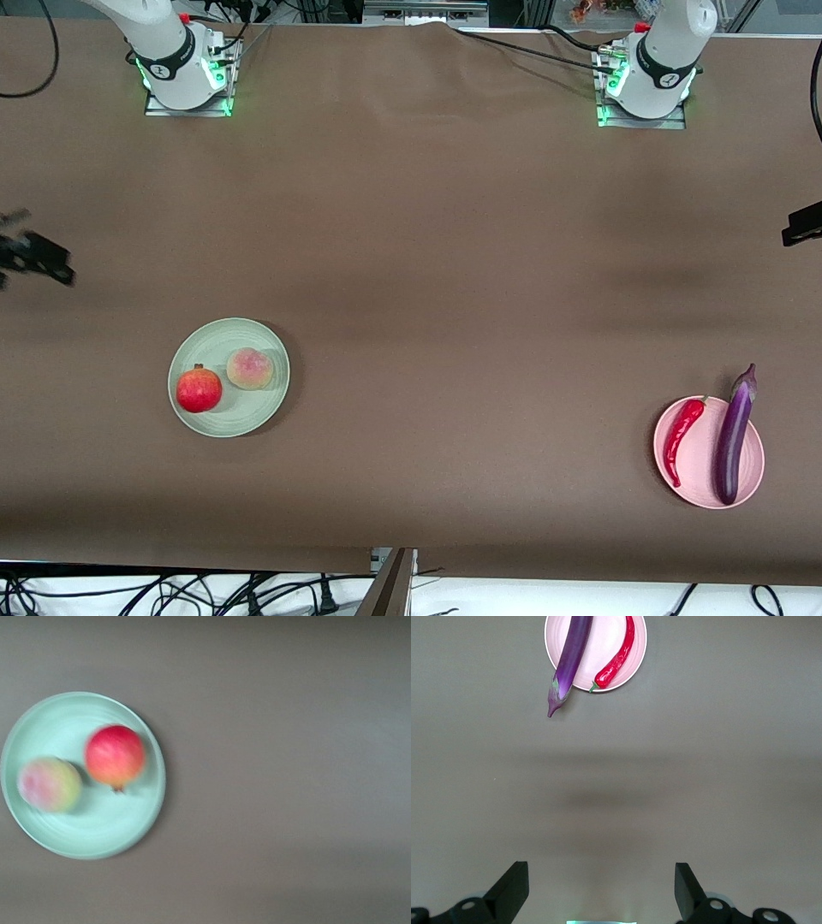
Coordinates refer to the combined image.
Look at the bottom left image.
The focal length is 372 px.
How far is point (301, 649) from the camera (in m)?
0.494
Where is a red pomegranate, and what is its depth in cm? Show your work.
Pixel: (114, 756)
Edge pixels: (93, 777), (137, 733)
Size in pixels = √((137 − 93)² + (777 − 733)²) = 62 px
Physical size ≈ 7.9 cm
Distance = focal length × physical size / size in pixels = 372 × 7.9 / 62 = 47.4 cm
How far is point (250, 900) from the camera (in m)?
0.532
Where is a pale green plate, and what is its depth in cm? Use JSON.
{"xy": [95, 823], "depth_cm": 53.4}
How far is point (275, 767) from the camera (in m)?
0.512
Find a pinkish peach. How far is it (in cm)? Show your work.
Pixel: (49, 785)
Edge pixels: (17, 784), (82, 784)
Size in pixels = 82 − 17 = 65 px
Physical size ≈ 8.3 cm
Distance = focal length × physical size / size in pixels = 372 × 8.3 / 65 = 47.5 cm
